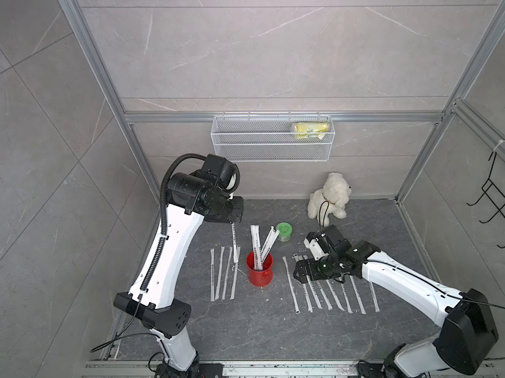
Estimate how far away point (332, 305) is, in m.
0.89
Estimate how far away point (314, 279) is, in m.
0.72
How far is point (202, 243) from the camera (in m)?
1.06
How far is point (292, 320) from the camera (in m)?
0.86
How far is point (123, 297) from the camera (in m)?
0.44
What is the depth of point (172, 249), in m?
0.44
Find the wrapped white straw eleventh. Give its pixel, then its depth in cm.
(221, 259), 100.8 cm
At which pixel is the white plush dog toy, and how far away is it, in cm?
(335, 192), 99.3 cm
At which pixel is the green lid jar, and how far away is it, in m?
(285, 229), 1.051 m
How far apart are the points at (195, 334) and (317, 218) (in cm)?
67.1
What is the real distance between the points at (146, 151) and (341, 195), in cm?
84.3
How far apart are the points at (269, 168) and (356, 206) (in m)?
0.46
